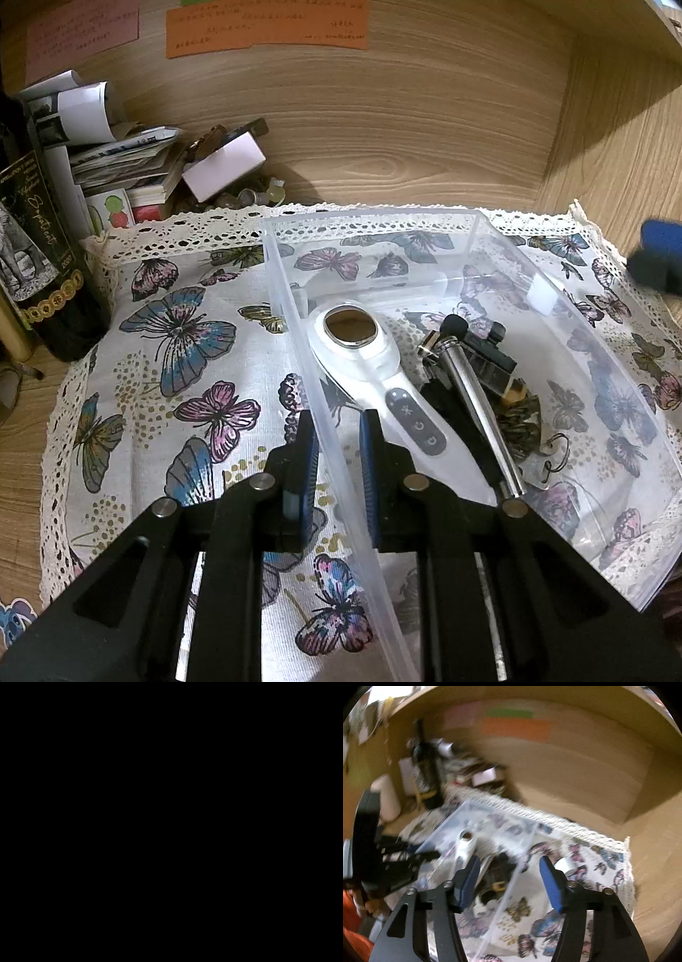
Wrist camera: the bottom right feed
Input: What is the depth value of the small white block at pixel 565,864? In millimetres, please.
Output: 228
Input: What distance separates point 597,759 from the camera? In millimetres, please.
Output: 251
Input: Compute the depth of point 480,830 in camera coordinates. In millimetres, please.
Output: 309
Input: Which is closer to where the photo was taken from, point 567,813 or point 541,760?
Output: point 541,760
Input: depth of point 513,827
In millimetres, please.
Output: 322
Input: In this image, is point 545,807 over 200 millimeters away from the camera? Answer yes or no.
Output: yes
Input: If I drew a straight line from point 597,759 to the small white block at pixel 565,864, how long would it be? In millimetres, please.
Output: 278
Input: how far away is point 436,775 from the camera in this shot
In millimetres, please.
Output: 321
